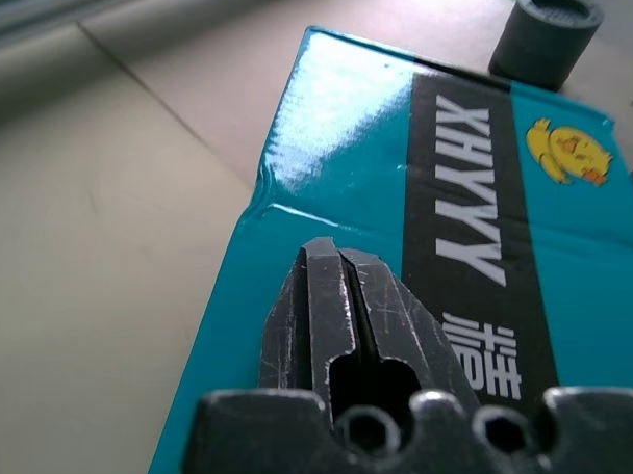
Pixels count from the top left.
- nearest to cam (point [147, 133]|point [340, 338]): point [340, 338]
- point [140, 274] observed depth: 20 cm
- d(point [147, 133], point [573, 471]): 28 cm
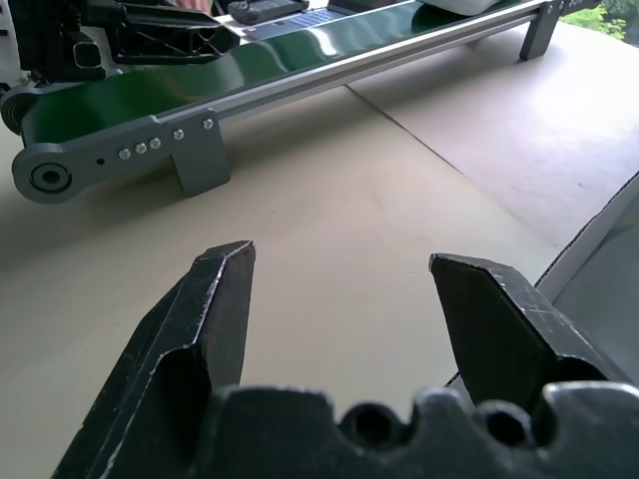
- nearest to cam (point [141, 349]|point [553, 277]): point [141, 349]
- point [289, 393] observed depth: 5 cm
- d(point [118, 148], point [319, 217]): 14 cm
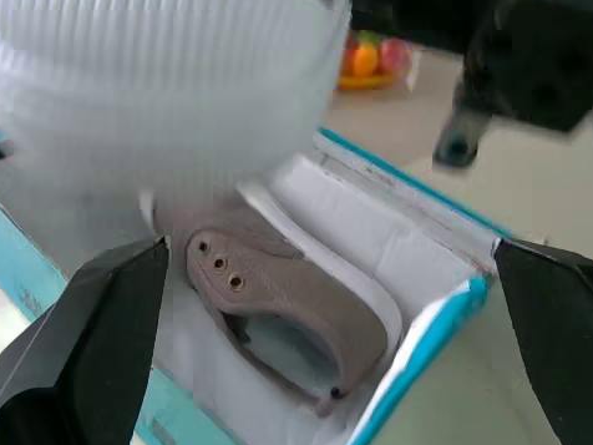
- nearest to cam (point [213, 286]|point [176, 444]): point [176, 444]
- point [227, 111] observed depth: 8 cm
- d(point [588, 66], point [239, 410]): 17 cm
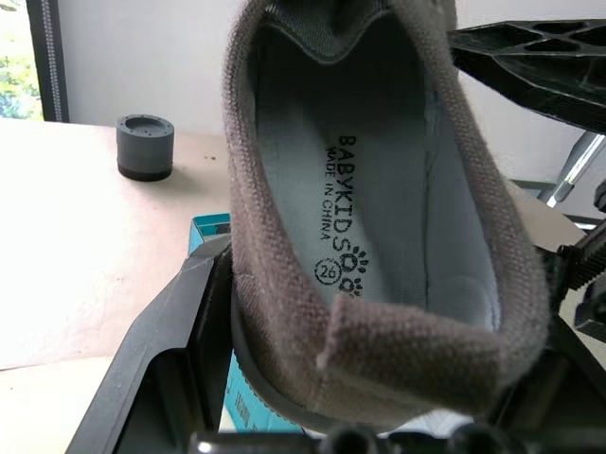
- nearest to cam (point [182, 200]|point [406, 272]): point [406, 272]
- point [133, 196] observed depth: 38 cm
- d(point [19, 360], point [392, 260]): 24 cm
